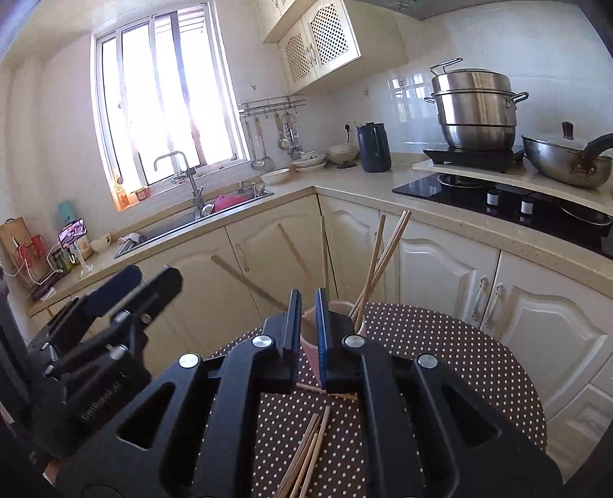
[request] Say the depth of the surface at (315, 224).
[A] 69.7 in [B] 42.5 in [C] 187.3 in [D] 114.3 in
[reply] B
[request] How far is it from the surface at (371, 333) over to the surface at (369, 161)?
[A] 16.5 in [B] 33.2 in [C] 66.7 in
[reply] B
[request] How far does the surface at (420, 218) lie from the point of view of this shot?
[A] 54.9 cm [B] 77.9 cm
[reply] A
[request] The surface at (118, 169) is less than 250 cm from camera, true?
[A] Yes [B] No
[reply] A
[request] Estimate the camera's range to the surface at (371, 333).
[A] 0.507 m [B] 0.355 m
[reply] B
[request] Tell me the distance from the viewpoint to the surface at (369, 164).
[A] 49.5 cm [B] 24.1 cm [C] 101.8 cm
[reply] C
